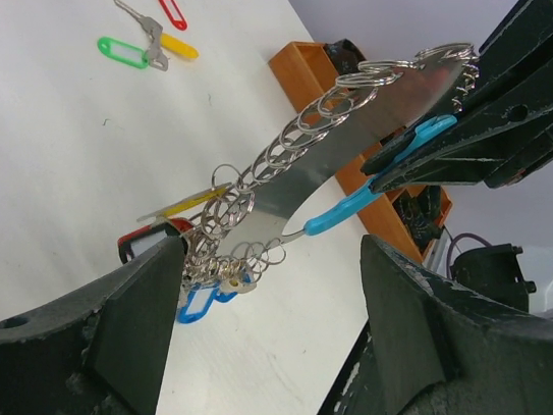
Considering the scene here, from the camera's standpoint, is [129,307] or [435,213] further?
[435,213]

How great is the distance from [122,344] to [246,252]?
0.437ft

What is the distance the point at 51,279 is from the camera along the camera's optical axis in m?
0.241

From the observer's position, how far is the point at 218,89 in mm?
443

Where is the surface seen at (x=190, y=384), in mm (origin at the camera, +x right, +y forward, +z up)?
(-59, 279, -123)

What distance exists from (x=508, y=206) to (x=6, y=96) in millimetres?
756

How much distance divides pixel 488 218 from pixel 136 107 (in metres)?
0.659

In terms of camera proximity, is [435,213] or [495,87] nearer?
[495,87]

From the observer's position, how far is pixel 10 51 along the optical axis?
0.281 m

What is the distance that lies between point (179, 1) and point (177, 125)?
0.619 ft

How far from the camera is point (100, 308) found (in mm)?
83

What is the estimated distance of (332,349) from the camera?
1.317 ft

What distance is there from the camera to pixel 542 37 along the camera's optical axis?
180mm

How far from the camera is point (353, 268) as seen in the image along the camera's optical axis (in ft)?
1.608

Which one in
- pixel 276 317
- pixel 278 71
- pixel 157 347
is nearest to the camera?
pixel 157 347

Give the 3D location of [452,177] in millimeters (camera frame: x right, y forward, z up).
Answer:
(107, 240, 18)

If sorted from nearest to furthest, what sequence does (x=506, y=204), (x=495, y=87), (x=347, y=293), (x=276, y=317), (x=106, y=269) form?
(x=495, y=87)
(x=106, y=269)
(x=276, y=317)
(x=347, y=293)
(x=506, y=204)

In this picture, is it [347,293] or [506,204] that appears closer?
[347,293]

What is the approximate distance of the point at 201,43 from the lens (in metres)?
0.457

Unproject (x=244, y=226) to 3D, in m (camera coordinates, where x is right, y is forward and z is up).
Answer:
(-0.015, 0.192, -0.009)

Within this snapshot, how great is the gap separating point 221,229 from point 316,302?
0.255 metres

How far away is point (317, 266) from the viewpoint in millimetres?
439

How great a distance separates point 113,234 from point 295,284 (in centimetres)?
18.9
